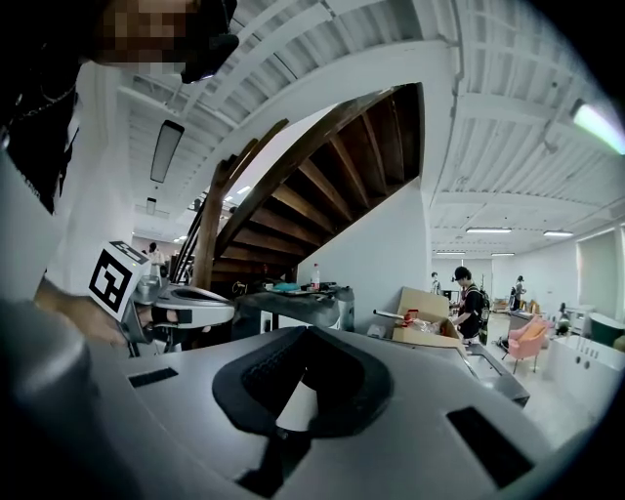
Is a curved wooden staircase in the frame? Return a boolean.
True

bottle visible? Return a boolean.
True

